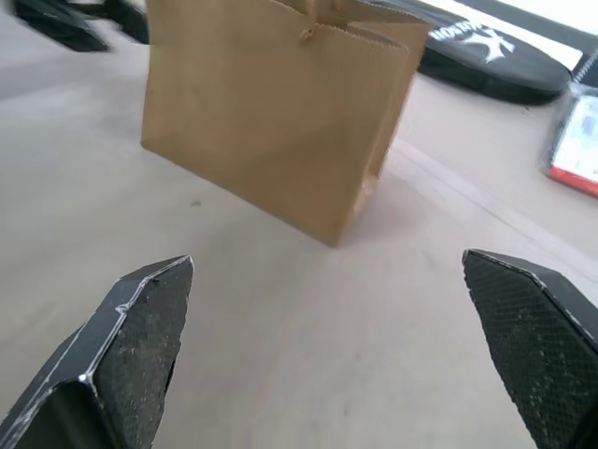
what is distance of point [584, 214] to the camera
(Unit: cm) ~33.9 centimetres.
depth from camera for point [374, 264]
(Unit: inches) ~10.3 inches.
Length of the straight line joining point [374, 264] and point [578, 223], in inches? ~8.4 inches.
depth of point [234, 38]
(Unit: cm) ~23.3 centimetres.
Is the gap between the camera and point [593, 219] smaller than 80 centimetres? Yes.
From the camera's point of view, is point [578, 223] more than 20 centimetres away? Yes.
